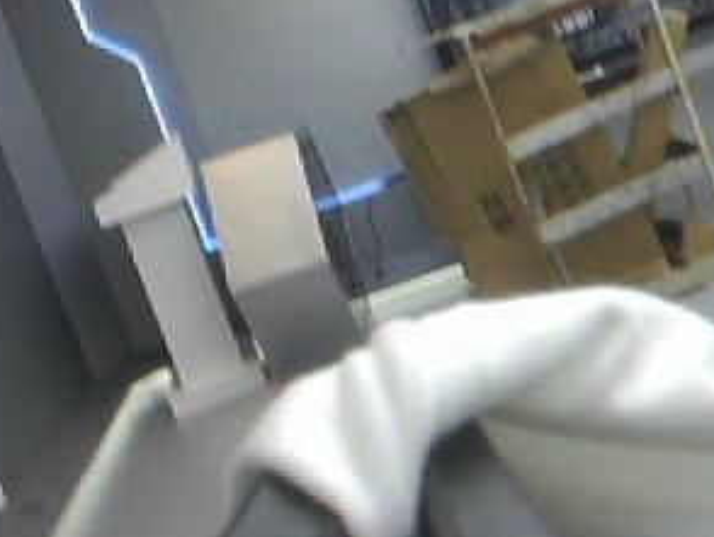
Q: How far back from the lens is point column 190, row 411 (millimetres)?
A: About 6050 millimetres.
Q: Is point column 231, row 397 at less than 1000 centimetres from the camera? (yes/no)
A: Yes.
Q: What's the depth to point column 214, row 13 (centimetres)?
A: About 613.3 centimetres.
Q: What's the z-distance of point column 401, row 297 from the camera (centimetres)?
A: About 639.9 centimetres.
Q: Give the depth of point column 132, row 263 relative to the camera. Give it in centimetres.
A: About 677.2 centimetres.
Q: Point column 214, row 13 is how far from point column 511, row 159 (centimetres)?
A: About 208.9 centimetres.
